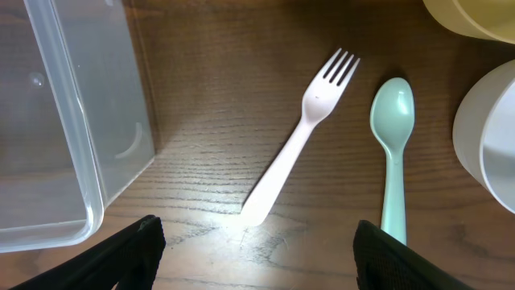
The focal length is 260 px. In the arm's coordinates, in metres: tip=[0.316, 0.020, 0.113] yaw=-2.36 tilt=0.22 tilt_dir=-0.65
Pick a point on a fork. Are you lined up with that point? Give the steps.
Fork: at (324, 91)
Spot straight below the gripper: (260, 153)
Error right in the picture ≈ 0.049 m
Error up in the picture ≈ 0.051 m
Picture right, in the arm's axes = (cos(yaw), sin(yaw)) = (cos(-2.36), sin(-2.36)) = (-0.710, -0.704)
Picture up, in the arm's axes = (-sin(yaw), cos(yaw)) = (0.704, -0.710)
Move = error right * picture right + error up * picture up = 0.049 * (-0.710, -0.704) + 0.051 * (0.704, -0.710) = (0.001, -0.071) m
New position = tip + move = (0.316, 0.020) + (0.001, -0.071) = (0.317, -0.051) m
Length of the move = sqrt(0.001^2 + (-0.071)^2) = 0.071 m
Lined up (within 0.02 m)? 0.071 >= 0.02, so no
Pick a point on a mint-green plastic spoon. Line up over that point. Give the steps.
Mint-green plastic spoon: at (392, 113)
Spot straight below the gripper: (260, 153)
Error right in the picture ≈ 0.100 m
Error up in the picture ≈ 0.035 m
Picture right, in the arm's axes = (cos(yaw), sin(yaw)) = (cos(-2.36), sin(-2.36)) = (-0.710, -0.704)
Picture up, in the arm's axes = (-sin(yaw), cos(yaw)) = (0.704, -0.710)
Move = error right * picture right + error up * picture up = 0.100 * (-0.710, -0.704) + 0.035 * (0.704, -0.710) = (-0.046, -0.095) m
New position = tip + move = (0.316, 0.020) + (-0.046, -0.095) = (0.270, -0.075) m
Length of the move = sqrt((-0.046)^2 + (-0.095)^2) = 0.106 m
Lined up already (within 0.02 m)? 0.106 >= 0.02, so no
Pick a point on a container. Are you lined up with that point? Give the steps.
Container: at (77, 146)
Spot straight below the gripper: (260, 153)
Error right in the picture ≈ -0.081 m
Error up in the picture ≈ 0.028 m
Picture right, in the arm's axes = (cos(yaw), sin(yaw)) = (cos(-2.36), sin(-2.36)) = (-0.710, -0.704)
Picture up, in the arm's axes = (-sin(yaw), cos(yaw)) = (0.704, -0.710)
Move = error right * picture right + error up * picture up = -0.081 * (-0.710, -0.704) + 0.028 * (0.704, -0.710) = (0.077, 0.037) m
New position = tip + move = (0.316, 0.020) + (0.077, 0.037) = (0.393, 0.057) m
Length of the move = sqrt(0.077^2 + 0.037^2) = 0.085 m
Lined up (within 0.02 m)? 0.085 >= 0.02, so no
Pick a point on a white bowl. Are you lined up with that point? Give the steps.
White bowl: at (484, 130)
Spot straight below the gripper: (260, 153)
Error right in the picture ≈ 0.141 m
Error up in the picture ≈ 0.029 m
Picture right, in the arm's axes = (cos(yaw), sin(yaw)) = (cos(-2.36), sin(-2.36)) = (-0.710, -0.704)
Picture up, in the arm's axes = (-sin(yaw), cos(yaw)) = (0.704, -0.710)
Move = error right * picture right + error up * picture up = 0.141 * (-0.710, -0.704) + 0.029 * (0.704, -0.710) = (-0.080, -0.120) m
New position = tip + move = (0.316, 0.020) + (-0.080, -0.120) = (0.236, -0.100) m
Length of the move = sqrt((-0.080)^2 + (-0.120)^2) = 0.144 m
Lined up (within 0.02 m)? 0.144 >= 0.02, so no
